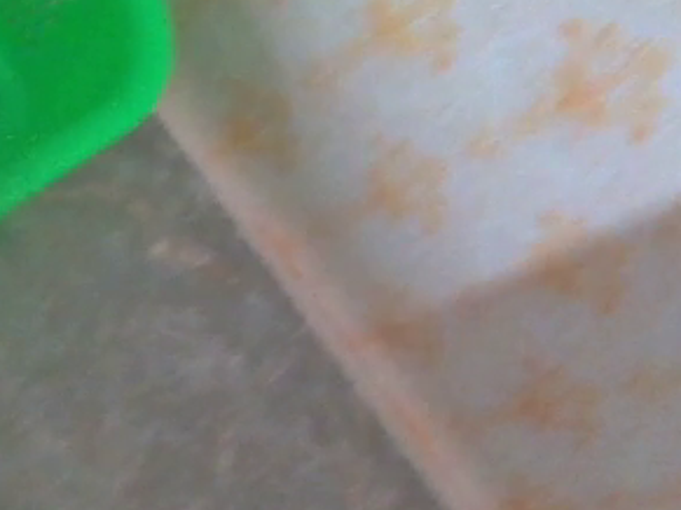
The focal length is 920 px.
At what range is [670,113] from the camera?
1.237 ft

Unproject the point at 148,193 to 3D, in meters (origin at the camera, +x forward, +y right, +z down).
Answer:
(0.495, -0.104, -0.033)

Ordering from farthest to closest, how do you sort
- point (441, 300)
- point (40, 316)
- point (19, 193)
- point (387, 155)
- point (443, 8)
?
point (441, 300), point (387, 155), point (40, 316), point (443, 8), point (19, 193)

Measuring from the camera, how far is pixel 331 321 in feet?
1.788

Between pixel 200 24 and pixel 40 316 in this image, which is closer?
pixel 40 316

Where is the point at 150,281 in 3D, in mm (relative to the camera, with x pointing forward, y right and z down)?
(481, -100, 14)

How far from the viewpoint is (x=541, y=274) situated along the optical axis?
1.494 ft

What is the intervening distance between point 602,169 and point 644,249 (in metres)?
0.042

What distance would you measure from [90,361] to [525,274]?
0.219m

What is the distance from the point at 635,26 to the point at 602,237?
0.331 ft

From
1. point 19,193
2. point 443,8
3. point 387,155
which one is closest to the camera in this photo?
point 19,193

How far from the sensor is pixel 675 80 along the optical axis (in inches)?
14.51

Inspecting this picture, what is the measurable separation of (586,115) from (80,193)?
0.823 ft

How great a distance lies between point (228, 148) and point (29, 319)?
0.154 metres

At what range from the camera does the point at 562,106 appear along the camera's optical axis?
402 mm

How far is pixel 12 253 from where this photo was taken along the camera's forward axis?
438 mm

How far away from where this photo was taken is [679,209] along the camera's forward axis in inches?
15.64

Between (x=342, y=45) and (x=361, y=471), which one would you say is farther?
(x=361, y=471)

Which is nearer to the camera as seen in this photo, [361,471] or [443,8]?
[443,8]

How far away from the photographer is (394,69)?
1.440 feet

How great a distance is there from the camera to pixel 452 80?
425 millimetres

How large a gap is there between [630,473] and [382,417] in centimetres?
14.2

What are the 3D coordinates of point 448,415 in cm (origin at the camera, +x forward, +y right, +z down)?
(55.0, 6.3, 9.5)
